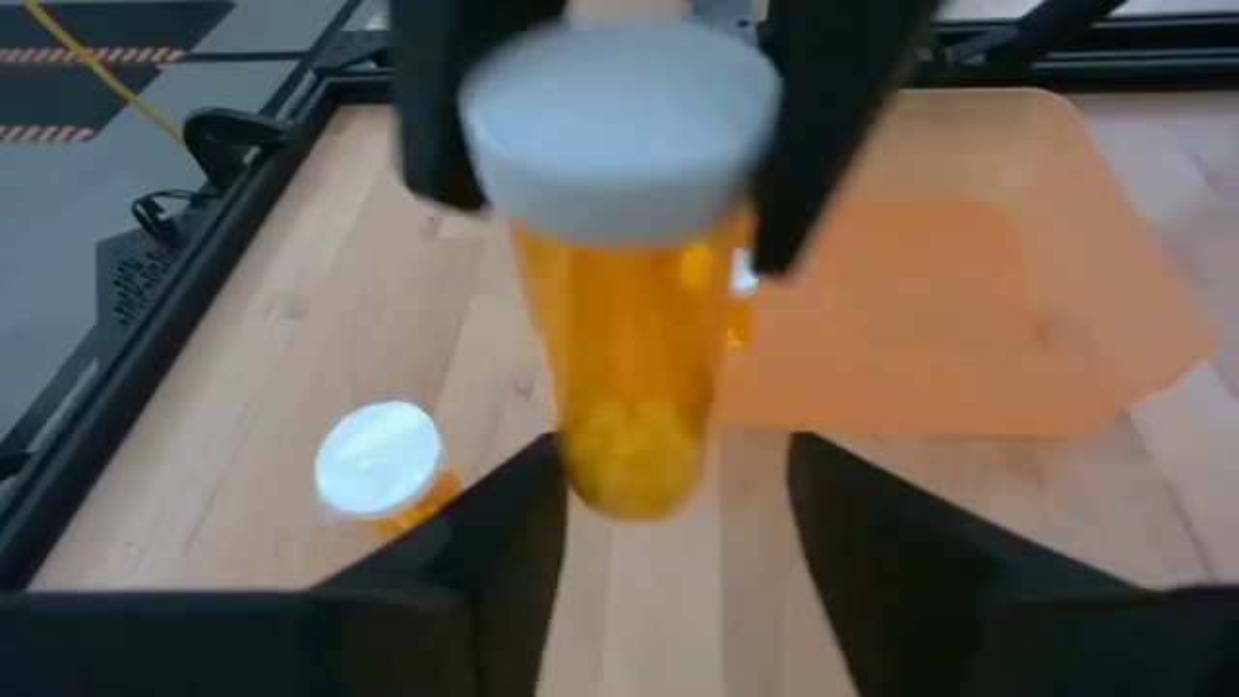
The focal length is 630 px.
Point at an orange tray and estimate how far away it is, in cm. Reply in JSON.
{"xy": [982, 312], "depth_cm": 32.5}
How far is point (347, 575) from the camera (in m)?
0.06
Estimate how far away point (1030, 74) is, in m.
0.43
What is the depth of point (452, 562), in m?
0.06
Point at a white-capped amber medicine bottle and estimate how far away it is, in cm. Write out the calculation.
Position in the image: (384, 483)
Opposite edges: (320, 501), (440, 441)
Span in the image = √((440 − 320)² + (501 − 441)²) = 134 px
Actual span ≈ 4.4 cm
Depth = focal length × actual span ÷ span in the image = 630 × 4.4 ÷ 134 = 20.7 cm
